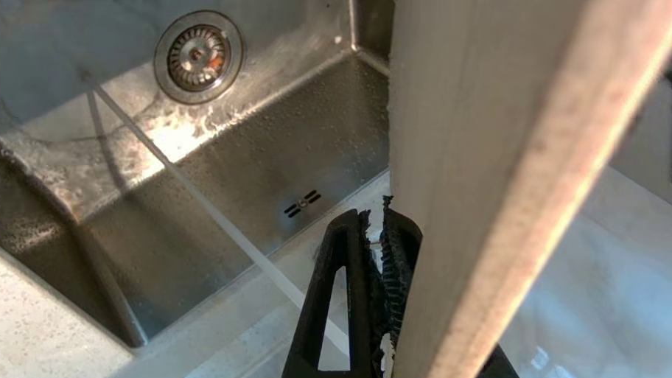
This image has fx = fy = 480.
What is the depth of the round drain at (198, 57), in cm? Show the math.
Real size ~ 10.7 cm
Edges: (198, 12), (198, 102)
Apparent size = 102 - 12 = 90 px
Depth = focal length * real size / apparent size = 480 * 10.7 / 90 = 57.1 cm
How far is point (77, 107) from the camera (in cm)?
50.4
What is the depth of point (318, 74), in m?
0.689
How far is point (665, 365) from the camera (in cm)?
54.2
